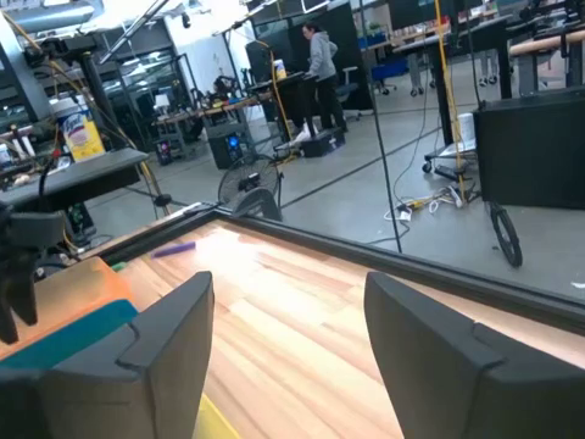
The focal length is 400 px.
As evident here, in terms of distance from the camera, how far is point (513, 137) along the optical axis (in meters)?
2.085

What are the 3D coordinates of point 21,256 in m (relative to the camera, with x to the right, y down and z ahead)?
(-0.301, 0.041, 0.407)

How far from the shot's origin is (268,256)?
589mm

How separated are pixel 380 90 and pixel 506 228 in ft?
12.895

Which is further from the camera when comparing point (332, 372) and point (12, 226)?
point (12, 226)

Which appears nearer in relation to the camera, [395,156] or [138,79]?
[395,156]

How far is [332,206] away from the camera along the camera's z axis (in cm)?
299.4

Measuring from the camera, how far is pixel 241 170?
307.7 cm

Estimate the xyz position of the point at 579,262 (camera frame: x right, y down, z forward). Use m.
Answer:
(1.109, 0.169, 1.633)

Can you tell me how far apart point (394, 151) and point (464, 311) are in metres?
3.564

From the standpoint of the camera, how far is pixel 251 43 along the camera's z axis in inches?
174.19

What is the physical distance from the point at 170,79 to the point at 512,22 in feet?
12.728

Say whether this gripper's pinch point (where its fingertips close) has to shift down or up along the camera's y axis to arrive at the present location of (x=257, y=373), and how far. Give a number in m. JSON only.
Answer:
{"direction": "down", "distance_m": 0.123}

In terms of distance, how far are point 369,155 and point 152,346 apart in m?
4.063

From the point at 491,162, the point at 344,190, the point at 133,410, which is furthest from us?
the point at 344,190

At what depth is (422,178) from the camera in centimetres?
295.1

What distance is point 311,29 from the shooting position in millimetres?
4056

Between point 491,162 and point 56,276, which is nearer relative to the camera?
point 56,276

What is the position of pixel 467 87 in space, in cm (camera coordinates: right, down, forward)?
(163.4, -124.7, 387.5)

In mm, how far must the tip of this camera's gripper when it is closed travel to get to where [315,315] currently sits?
328

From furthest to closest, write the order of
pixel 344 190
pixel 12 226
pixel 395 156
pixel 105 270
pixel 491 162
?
pixel 395 156, pixel 344 190, pixel 491 162, pixel 105 270, pixel 12 226

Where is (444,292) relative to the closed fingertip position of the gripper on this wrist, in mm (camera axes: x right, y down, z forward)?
(152, 54, 304)

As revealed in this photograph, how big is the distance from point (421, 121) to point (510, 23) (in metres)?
1.717

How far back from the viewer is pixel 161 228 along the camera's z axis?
0.803m

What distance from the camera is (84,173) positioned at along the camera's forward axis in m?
0.964

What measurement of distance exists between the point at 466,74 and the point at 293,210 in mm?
2328

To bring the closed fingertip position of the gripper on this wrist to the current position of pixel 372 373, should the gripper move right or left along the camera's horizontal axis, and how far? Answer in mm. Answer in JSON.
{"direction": "right", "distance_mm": 65}
